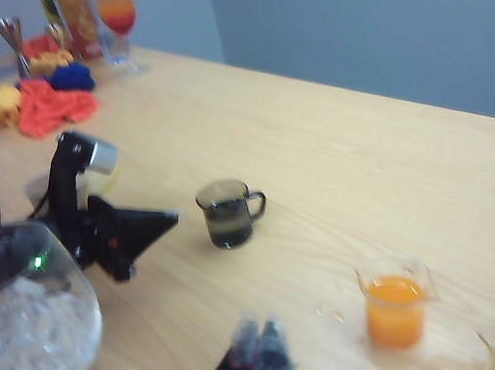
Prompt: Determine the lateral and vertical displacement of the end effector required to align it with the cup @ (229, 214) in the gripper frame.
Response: Left: 3.1 inches and down: 9.2 inches.

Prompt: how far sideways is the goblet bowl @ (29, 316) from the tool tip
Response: Left: 5.6 inches.

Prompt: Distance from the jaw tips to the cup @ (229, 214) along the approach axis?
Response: 12.8 inches.

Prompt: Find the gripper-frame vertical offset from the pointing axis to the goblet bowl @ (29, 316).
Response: Down: 4.9 inches.

